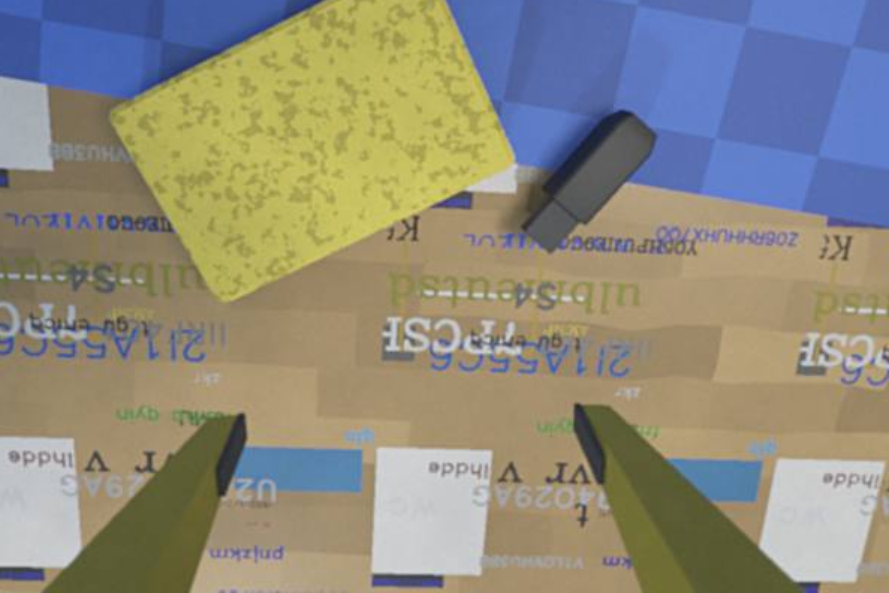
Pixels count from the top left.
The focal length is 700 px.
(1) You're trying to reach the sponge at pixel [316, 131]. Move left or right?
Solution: left
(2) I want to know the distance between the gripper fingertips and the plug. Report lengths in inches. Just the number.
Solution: 5.4
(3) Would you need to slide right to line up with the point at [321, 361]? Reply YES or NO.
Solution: NO
